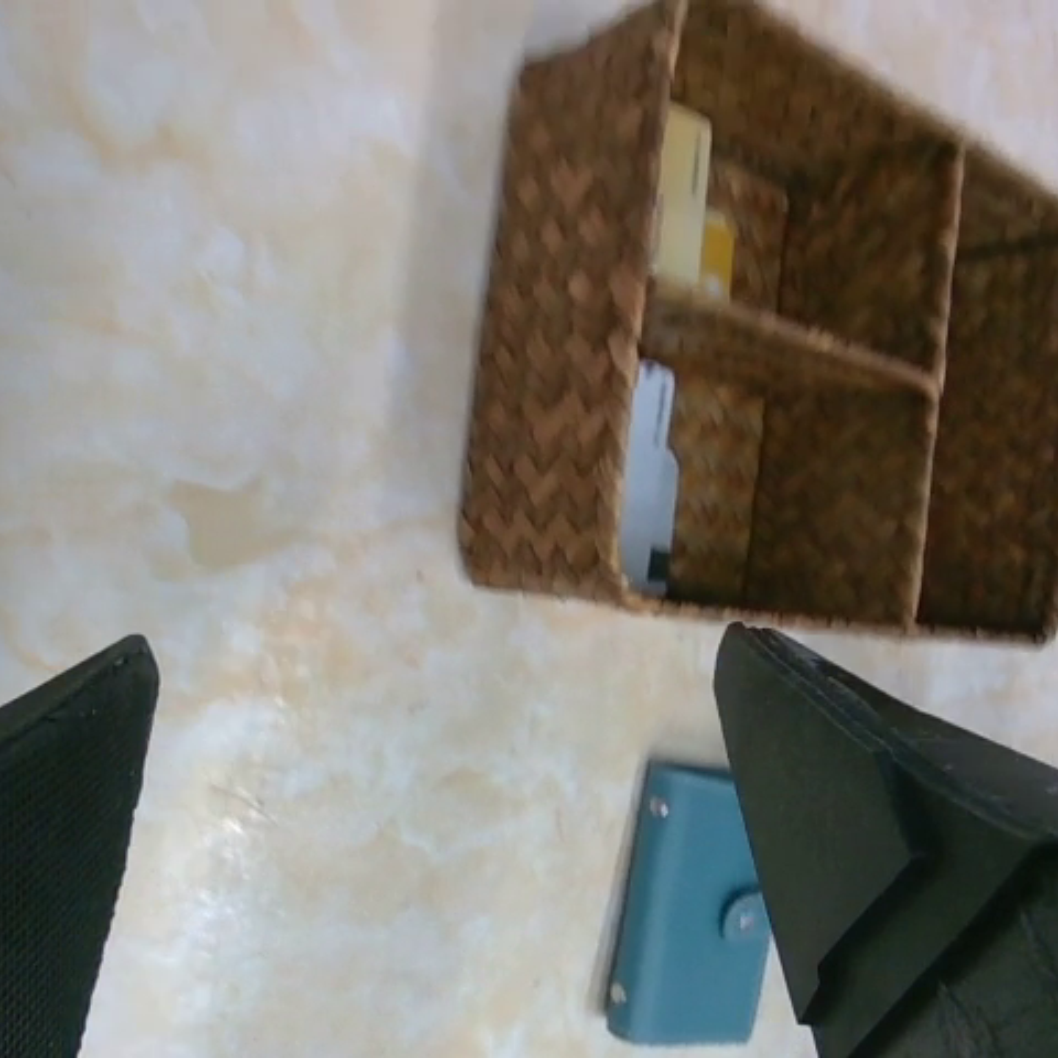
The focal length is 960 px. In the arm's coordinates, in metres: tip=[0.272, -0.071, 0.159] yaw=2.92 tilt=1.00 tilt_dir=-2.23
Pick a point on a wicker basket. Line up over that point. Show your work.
Wicker basket: pixel (873, 419)
Going straight down, the gripper lands at: (157, 593)
Offset right in the image ~ 0.256 m
Offset up in the image ~ 0.063 m
Image right, in the arm's axes = (cos(yaw), sin(yaw)) = (cos(2.92), sin(2.92)) = (-0.976, 0.220)
Image up, in the arm's axes = (-sin(yaw), cos(yaw)) = (-0.220, -0.976)
Move = offset right * image right + offset up * image up = 0.256 * (-0.976, 0.220) + 0.063 * (-0.220, -0.976) = (-0.264, -0.005) m
Target = tip + move = (0.272, -0.071) + (-0.264, -0.005) = (0.008, -0.076) m
Length of the move = sqrt((-0.264)**2 + (-0.005)**2) = 0.264 m
Already lined up (within 0.02 m)? 0.264 >= 0.02, so no
